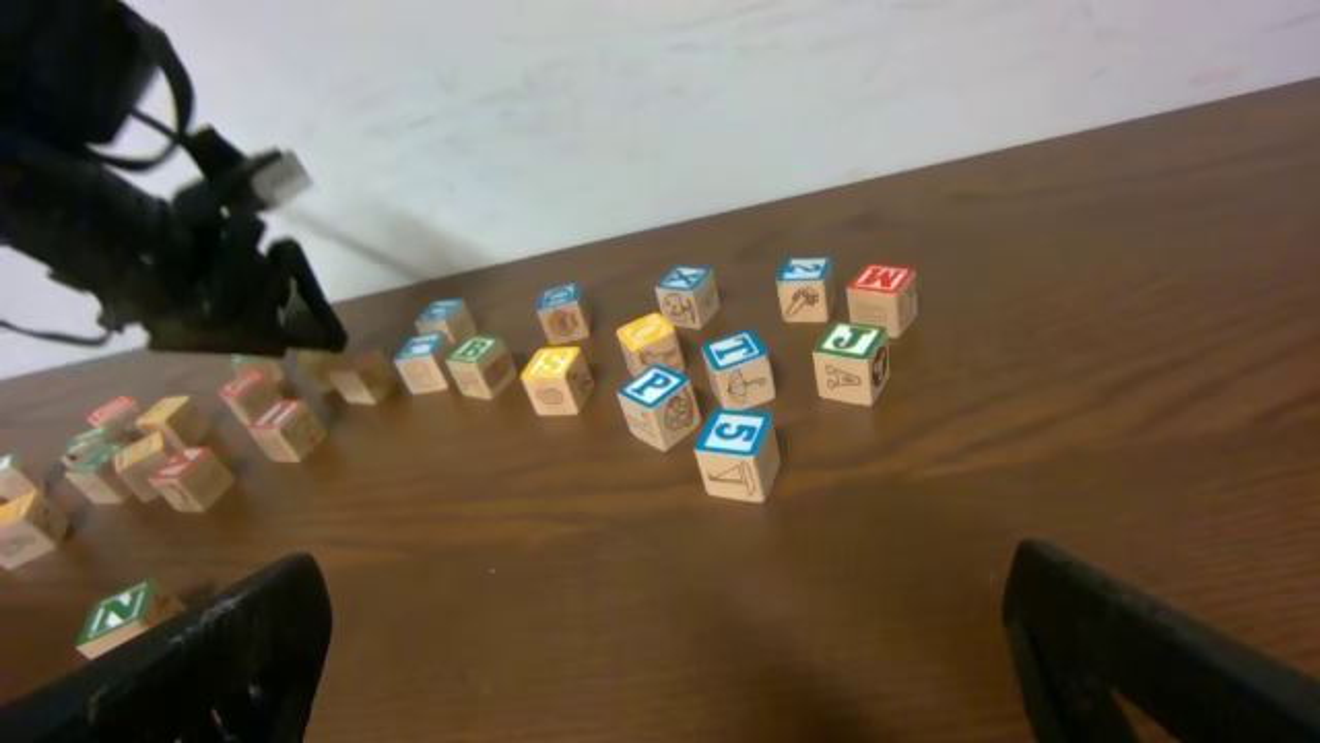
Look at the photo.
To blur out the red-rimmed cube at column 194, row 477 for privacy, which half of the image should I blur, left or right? left
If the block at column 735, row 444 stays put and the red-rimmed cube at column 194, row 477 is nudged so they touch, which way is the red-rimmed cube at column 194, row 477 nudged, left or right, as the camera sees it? right
